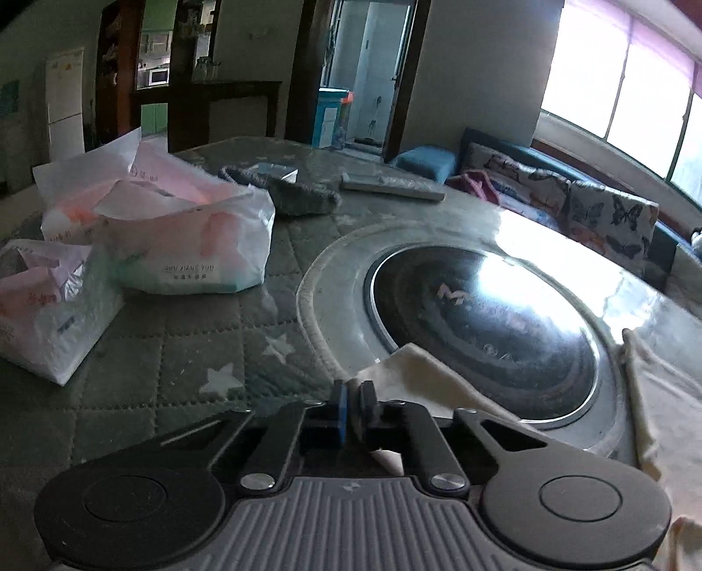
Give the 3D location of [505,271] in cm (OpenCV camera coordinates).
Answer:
(17.1, -4.2, 33.7)

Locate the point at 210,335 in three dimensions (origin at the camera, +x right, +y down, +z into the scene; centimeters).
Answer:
(-9.1, 1.7, 19.5)

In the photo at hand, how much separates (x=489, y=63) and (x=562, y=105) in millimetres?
987

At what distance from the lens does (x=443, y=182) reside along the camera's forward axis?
142.9 cm

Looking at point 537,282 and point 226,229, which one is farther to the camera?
point 537,282

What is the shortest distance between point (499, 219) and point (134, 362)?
19.70 inches

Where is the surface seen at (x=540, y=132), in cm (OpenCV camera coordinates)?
(140.5, -131.5, 187.8)

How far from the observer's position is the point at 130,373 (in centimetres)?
15.8

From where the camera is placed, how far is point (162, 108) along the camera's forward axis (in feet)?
8.036

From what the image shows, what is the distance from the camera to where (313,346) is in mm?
205

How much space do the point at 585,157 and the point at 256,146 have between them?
2452 mm

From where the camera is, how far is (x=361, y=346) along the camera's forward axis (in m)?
0.216

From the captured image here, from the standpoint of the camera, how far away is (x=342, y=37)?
3.036 m

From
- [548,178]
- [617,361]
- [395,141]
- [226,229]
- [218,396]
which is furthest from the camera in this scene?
[395,141]

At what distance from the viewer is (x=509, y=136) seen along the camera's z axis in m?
1.568

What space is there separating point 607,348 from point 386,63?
13.975 feet

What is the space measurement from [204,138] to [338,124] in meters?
1.521

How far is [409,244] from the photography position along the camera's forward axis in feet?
1.120

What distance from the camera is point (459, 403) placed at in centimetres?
17.3

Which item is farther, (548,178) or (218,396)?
(548,178)

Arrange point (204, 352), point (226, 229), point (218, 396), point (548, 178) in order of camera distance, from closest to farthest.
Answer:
point (218, 396) < point (204, 352) < point (226, 229) < point (548, 178)

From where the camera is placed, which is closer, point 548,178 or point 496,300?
point 496,300

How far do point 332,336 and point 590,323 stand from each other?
289mm
